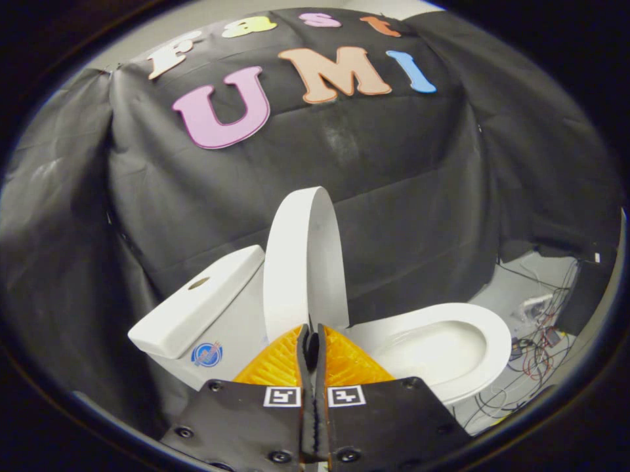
Depth estimate for the tank at (200, 308), please.
A. 154 mm
B. 239 mm
-> B.
Can you tell how far the black cloth at (403, 196) is from the camera?
A. 688 mm
B. 157 mm
C. 329 mm
D. 75 mm
-> A.
How far off is the spot at pixel (306, 313) from whoever took this picture?
A. 269 mm
B. 132 mm
-> B.
Taking 64 mm as the threshold, is the spot at pixel (270, 326) beyond it from the camera?
A. Yes
B. No
-> A.
What distance separates the spot at pixel (265, 364) from the camera?
A. 86 mm
B. 152 mm
-> A.
